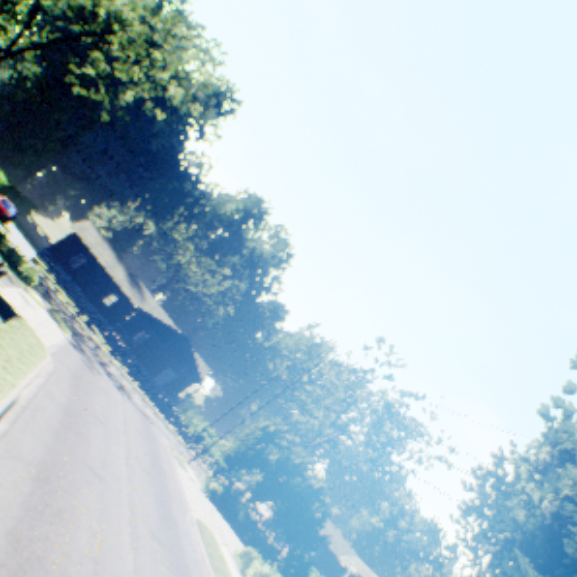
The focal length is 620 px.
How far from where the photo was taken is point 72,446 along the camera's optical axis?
18.6 meters

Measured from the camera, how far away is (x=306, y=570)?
142 ft

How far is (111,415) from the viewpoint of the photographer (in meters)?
29.9

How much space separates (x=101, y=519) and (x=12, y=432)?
284 centimetres

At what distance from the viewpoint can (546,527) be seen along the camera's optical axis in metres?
18.1

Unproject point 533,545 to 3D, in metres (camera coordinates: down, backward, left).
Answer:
(8.32, -18.04, -7.93)

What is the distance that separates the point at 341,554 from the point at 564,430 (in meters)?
67.8

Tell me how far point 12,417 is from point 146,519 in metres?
5.94

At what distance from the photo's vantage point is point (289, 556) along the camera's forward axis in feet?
142

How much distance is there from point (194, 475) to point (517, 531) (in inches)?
1138

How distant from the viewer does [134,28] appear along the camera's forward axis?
2174 inches

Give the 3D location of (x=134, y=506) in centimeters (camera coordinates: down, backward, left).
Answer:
(684, -1952, 458)

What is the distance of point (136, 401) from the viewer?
151ft

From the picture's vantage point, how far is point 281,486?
4248 centimetres

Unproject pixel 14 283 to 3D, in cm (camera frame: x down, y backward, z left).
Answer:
(19, -3532, 1346)

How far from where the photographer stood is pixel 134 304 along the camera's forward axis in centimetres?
7194
